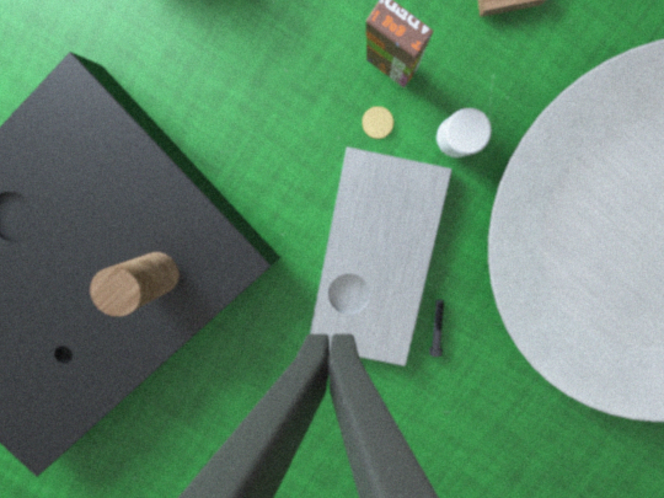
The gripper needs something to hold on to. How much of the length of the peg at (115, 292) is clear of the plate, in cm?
4.8
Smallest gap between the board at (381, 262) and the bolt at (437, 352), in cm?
1.1
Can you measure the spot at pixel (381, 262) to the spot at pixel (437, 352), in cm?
7.3
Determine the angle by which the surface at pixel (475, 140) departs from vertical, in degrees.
90
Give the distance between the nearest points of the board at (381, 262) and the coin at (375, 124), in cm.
1.0
